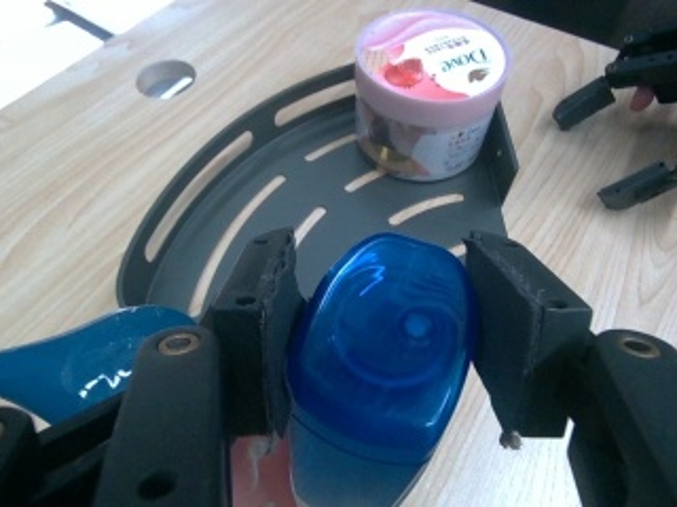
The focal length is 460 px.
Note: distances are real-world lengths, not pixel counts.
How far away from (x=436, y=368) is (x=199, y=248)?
0.23 m

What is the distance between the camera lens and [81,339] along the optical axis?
103 mm

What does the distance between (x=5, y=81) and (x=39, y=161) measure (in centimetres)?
133.4

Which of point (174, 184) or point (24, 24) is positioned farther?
point (24, 24)

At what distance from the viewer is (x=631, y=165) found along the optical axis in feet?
1.08

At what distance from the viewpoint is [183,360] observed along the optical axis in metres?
0.07

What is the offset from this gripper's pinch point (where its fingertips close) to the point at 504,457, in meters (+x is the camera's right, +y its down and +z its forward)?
(0.072, 0.093, 0.111)

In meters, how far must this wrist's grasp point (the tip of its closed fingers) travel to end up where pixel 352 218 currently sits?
0.19

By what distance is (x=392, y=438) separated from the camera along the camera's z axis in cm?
8.3

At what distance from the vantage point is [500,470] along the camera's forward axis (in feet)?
0.73

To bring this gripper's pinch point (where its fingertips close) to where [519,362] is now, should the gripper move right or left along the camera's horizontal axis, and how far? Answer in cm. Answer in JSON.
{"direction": "right", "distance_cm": 2.2}

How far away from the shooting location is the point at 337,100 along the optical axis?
0.35 meters

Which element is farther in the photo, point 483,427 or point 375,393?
point 483,427

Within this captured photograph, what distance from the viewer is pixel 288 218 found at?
304 millimetres

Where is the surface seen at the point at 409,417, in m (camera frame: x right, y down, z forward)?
(0.013, 0.030, 0.083)

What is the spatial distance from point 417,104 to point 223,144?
0.13m

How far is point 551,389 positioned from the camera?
78 mm

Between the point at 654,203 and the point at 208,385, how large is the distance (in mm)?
344

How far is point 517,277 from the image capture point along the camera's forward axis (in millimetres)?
85

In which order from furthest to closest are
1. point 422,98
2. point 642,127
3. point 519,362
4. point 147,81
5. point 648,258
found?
point 147,81
point 642,127
point 648,258
point 422,98
point 519,362

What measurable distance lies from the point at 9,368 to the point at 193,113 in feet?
0.98

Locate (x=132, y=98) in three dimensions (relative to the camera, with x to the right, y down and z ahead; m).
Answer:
(-0.168, -0.127, 0.373)

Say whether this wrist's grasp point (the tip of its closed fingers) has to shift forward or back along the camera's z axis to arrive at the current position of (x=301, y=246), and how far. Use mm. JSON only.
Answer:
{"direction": "forward", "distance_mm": 179}

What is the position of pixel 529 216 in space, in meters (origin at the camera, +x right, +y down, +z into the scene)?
(0.127, -0.025, 0.305)

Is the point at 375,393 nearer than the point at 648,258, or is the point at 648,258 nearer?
the point at 375,393

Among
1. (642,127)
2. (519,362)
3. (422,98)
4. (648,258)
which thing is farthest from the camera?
(642,127)

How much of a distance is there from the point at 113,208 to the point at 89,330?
0.23 metres
